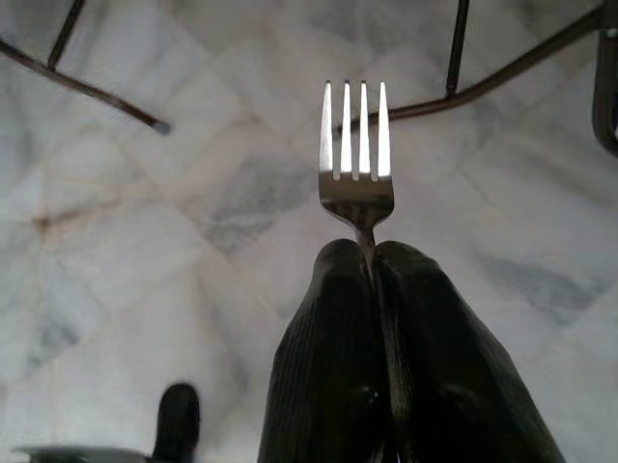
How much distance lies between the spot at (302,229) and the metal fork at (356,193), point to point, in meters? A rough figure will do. 0.63 m
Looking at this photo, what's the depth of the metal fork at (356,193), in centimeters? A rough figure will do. 12 cm
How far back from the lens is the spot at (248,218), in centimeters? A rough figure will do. 77 cm
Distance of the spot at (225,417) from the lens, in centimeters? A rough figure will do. 66 cm
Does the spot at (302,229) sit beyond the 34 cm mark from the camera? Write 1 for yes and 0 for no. 1
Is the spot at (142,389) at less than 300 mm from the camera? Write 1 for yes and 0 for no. 0
